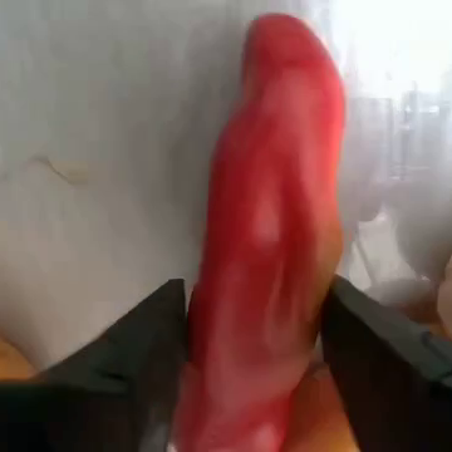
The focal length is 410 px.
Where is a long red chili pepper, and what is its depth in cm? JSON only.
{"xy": [274, 231], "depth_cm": 8.8}
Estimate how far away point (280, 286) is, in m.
0.09
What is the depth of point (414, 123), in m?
0.10
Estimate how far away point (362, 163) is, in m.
0.11
